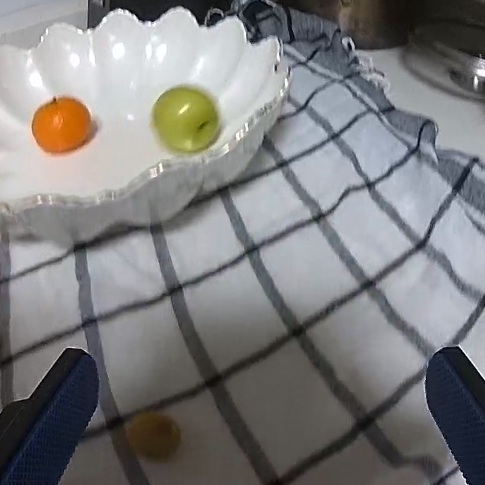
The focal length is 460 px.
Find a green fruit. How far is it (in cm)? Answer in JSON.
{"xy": [186, 122], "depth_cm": 31.5}
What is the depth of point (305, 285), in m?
0.264
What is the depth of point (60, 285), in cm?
25.8
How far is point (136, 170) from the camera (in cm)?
32.8
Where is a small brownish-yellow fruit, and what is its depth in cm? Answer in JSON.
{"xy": [152, 434], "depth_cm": 18.1}
